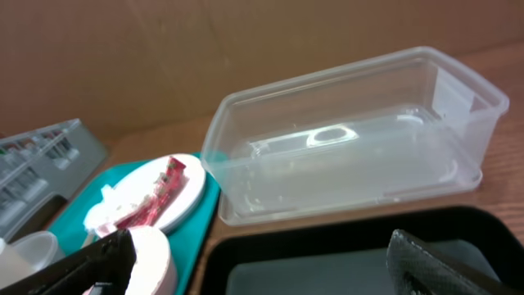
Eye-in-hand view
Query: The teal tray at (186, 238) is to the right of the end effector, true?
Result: no
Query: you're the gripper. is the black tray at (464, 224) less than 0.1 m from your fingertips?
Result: no
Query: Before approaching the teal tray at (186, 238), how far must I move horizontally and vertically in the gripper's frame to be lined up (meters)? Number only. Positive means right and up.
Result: -0.10, -0.19
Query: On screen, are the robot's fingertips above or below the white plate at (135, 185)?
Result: below
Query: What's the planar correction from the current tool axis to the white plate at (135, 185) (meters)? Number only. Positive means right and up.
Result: -0.23, -0.19
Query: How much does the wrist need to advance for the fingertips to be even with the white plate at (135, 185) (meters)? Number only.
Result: 0.34
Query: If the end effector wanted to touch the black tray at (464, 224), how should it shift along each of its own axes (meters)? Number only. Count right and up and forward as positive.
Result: 0.19, -0.10, 0.12
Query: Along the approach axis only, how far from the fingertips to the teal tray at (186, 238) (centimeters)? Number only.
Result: 20
